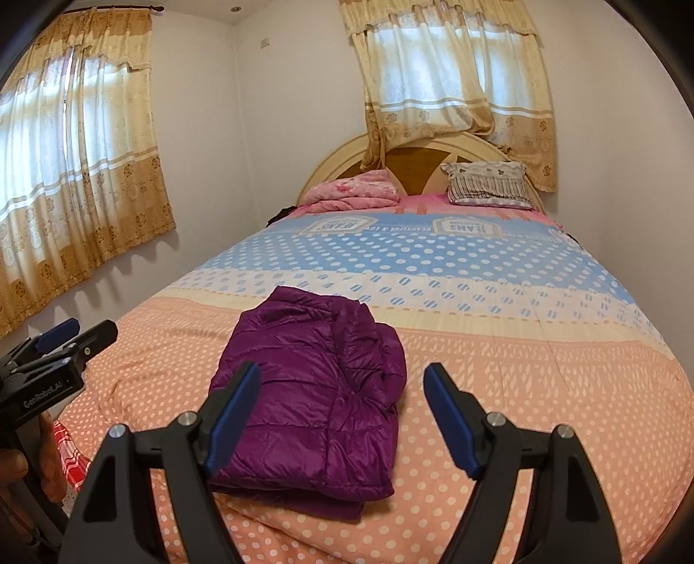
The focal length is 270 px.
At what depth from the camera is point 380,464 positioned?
0.19 m

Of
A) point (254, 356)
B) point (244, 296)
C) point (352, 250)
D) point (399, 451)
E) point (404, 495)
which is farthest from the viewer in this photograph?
point (352, 250)

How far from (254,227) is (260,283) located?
182.1cm

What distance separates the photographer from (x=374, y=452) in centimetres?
19.9

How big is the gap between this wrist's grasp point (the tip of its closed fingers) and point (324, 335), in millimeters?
206

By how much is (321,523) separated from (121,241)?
5.559ft

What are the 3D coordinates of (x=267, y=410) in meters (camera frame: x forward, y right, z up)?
(0.239, -0.069, -0.112)

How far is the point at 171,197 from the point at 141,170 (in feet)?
1.08

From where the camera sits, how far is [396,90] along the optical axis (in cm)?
138.1

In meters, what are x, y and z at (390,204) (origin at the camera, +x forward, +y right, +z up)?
(1.432, 0.294, 0.520)

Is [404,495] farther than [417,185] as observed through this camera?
No

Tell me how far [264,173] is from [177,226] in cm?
92.2

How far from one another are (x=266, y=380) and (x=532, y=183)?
6.327 ft

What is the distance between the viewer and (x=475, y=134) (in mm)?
1352

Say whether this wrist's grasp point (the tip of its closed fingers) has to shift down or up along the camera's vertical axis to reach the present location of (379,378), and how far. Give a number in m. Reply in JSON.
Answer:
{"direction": "down", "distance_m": 0.053}

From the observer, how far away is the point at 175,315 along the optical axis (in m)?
0.62

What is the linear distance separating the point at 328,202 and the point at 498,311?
1221 millimetres

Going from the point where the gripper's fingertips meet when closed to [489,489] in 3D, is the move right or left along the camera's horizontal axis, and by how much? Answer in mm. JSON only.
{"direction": "right", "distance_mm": 38}

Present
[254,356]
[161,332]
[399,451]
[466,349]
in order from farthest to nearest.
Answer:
1. [161,332]
2. [466,349]
3. [254,356]
4. [399,451]

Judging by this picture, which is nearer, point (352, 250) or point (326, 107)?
point (352, 250)

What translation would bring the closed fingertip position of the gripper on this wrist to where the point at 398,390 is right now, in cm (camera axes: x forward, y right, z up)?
(14.6, 6.5, -6.6)

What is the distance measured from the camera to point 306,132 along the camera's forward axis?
1.81 m

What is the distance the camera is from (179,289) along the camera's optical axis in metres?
0.79

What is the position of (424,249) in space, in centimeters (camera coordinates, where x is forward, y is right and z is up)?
(79.7, 27.0, 14.6)

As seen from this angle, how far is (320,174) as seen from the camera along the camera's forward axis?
1901 mm

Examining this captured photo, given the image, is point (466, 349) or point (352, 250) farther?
point (352, 250)

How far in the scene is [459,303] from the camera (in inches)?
20.04
